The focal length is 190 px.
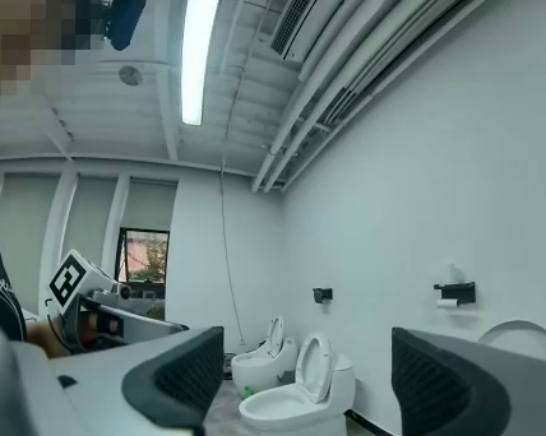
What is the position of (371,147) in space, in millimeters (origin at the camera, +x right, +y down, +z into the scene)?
(732, -557, 1314)

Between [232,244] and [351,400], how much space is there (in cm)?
221.0

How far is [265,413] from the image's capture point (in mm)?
871

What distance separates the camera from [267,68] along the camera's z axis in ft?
5.019

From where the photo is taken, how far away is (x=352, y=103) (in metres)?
1.484

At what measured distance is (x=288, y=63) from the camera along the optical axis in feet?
4.831

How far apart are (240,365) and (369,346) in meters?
1.132

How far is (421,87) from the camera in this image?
0.895 metres

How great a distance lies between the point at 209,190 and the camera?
2.796 m

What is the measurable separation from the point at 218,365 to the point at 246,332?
102.57 inches

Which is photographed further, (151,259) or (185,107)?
(151,259)

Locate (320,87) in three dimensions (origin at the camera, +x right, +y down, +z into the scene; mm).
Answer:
(376, -1145, 1489)

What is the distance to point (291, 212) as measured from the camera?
2.688 m

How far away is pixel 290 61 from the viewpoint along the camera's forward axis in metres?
1.460

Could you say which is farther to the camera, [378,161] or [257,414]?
[378,161]

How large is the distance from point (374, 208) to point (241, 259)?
187.5 cm
